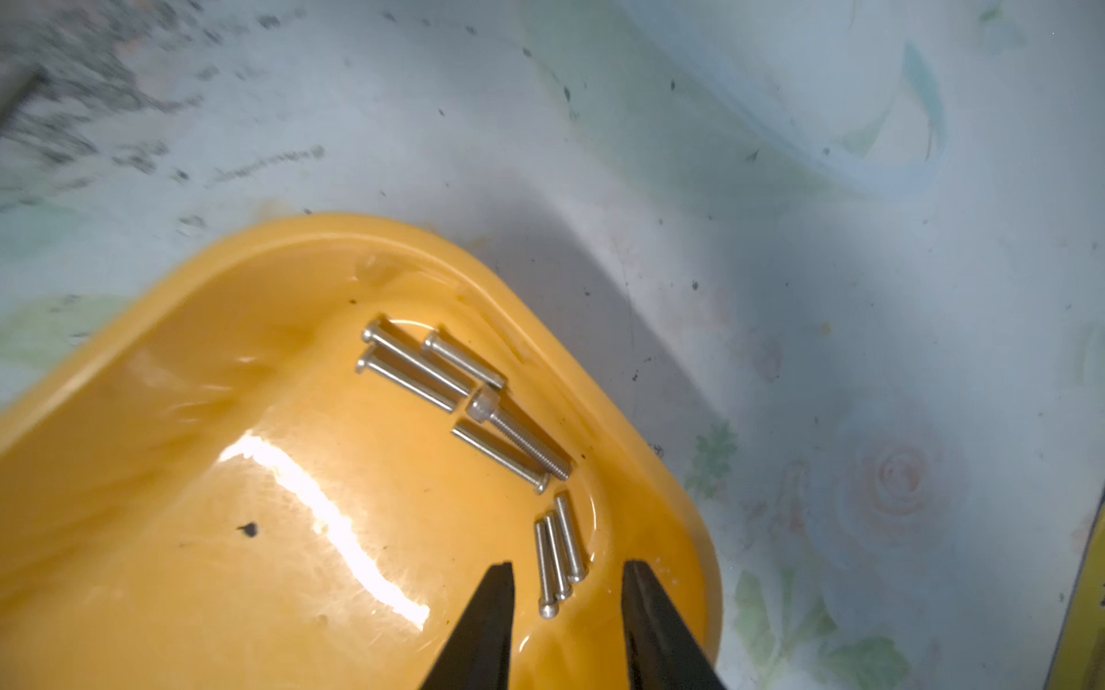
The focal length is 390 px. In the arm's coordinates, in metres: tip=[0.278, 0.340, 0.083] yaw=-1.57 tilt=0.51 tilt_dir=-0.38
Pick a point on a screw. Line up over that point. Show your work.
Screw: pixel (485, 410)
Spot straight below the gripper: (527, 490)
Gap right in the picture ~ -0.018 m
Gap up in the picture ~ 0.032 m
Picture right, in the arm's axes = (cos(yaw), sin(yaw)) = (cos(-1.57), sin(-1.57)) = (0.001, -1.000)
Picture up, in the arm's axes = (-sin(yaw), cos(yaw)) = (1.000, 0.001)
Move = gap right * picture right + gap up * picture up = -0.018 * (0.001, -1.000) + 0.032 * (1.000, 0.001) = (0.032, 0.018) m
Target = tip + move = (0.278, 0.340) + (0.032, 0.018) = (0.310, 0.358) m
Length of the move = sqrt(0.032**2 + 0.018**2) = 0.037 m
Lined up already (within 0.02 m)? 0.037 >= 0.02, so no
